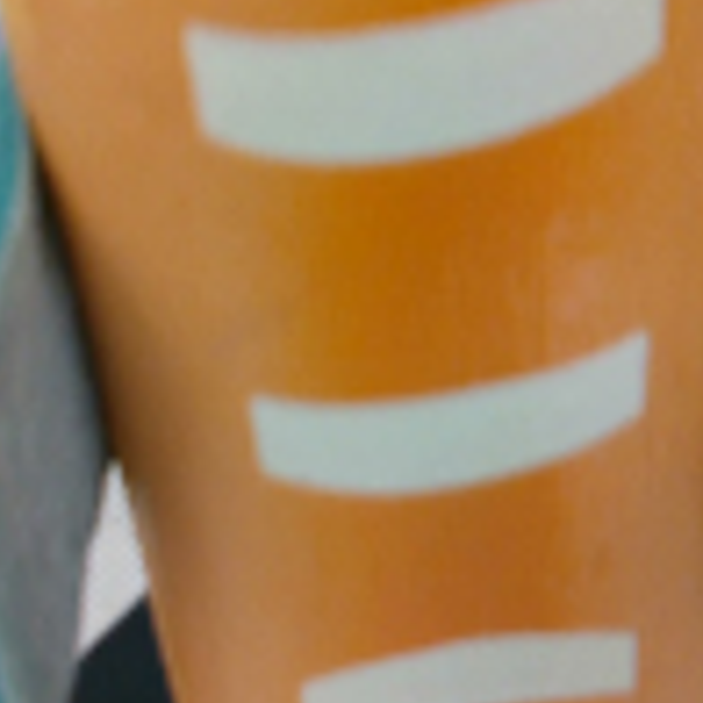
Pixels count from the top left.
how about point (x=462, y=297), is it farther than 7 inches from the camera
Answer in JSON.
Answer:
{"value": false}
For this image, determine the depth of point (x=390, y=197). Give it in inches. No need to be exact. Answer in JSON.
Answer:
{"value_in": 3}
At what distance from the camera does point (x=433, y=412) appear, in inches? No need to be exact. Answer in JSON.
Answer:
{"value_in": 3}
